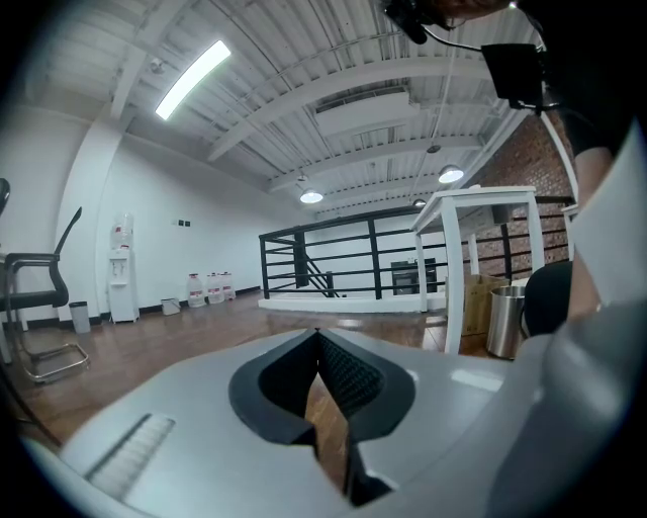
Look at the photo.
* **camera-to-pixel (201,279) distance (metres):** 2.26
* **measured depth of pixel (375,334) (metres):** 0.92
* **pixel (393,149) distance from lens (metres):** 2.70
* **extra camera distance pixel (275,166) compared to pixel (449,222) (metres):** 2.90
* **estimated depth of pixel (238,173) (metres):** 3.02
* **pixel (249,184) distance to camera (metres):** 3.35
